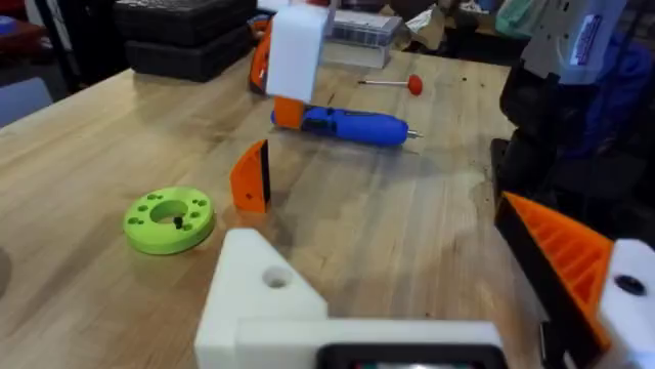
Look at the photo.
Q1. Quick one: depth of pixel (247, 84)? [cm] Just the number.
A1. 71.7

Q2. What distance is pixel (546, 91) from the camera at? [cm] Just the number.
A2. 37.8

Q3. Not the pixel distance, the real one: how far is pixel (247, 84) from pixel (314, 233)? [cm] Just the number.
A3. 42.2

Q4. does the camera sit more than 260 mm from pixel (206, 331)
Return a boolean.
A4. False

